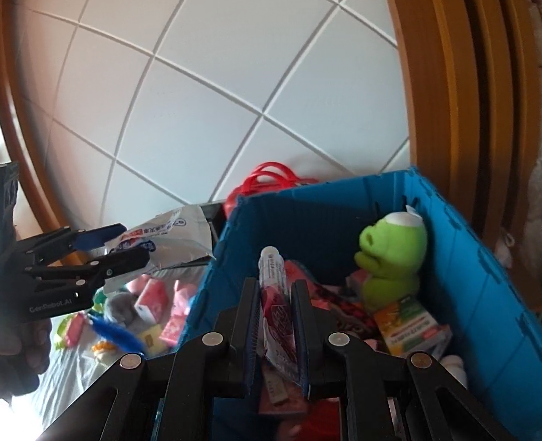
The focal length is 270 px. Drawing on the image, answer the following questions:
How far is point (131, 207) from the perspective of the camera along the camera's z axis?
39.93 inches

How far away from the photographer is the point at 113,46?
68.9 centimetres

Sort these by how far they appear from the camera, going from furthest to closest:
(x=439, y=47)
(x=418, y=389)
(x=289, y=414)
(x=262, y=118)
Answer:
1. (x=262, y=118)
2. (x=439, y=47)
3. (x=289, y=414)
4. (x=418, y=389)

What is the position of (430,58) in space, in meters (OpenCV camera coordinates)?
(0.421, -0.429, 0.530)

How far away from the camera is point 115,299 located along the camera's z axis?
72.2 cm

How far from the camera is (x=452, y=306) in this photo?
13.82 inches

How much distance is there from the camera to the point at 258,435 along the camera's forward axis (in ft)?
1.095

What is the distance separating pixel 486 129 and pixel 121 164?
1.265 metres

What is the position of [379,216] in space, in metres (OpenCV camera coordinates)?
(0.254, -0.008, 0.599)

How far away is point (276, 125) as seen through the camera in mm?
802

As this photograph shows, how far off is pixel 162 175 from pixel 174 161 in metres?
0.078

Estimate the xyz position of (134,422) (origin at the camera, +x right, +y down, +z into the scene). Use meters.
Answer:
(-0.035, 0.051, 0.048)

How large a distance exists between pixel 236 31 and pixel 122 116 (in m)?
0.502

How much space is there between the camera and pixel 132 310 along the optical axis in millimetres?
752

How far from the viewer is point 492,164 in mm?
613

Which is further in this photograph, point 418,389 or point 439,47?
point 439,47

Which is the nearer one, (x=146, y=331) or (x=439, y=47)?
(x=439, y=47)

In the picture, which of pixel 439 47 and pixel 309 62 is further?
pixel 309 62

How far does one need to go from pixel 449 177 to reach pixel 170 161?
930mm

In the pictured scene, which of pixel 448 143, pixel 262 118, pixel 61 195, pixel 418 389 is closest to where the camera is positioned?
pixel 418 389

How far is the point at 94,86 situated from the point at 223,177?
0.630m

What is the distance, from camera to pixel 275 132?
0.813 metres

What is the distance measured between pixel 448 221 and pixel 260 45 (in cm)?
68.1
